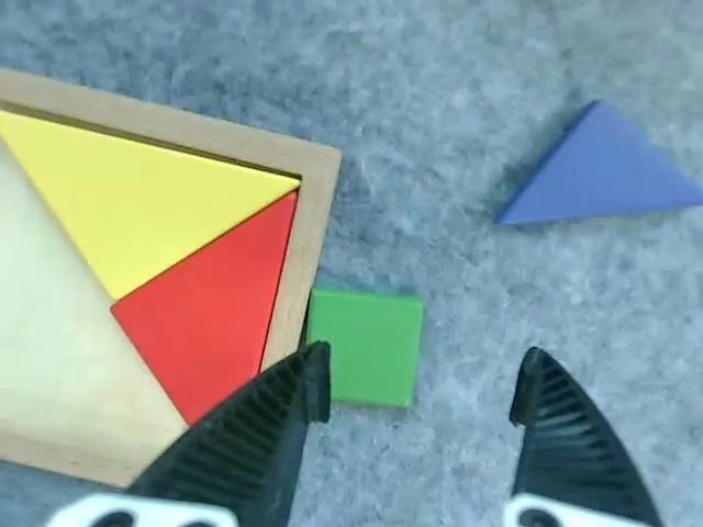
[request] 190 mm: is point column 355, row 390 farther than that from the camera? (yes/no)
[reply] No.
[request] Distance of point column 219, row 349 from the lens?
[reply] Depth: 15.2 cm.
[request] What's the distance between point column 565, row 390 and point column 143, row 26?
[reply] Around 15.5 cm, point to point.
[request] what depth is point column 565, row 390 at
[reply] Close to 10.5 cm.
